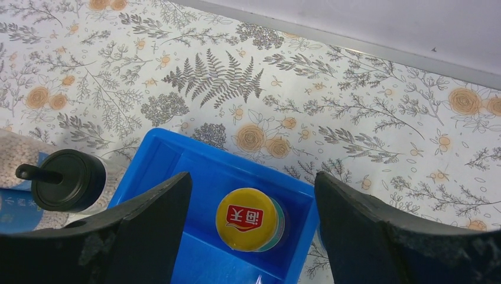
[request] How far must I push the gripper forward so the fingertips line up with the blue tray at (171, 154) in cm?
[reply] Close to 11.7 cm.
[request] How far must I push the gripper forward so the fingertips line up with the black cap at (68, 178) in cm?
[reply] Close to 4.9 cm.
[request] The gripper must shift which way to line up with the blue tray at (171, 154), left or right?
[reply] Should be left.
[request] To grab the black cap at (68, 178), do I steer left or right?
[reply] Should be left.
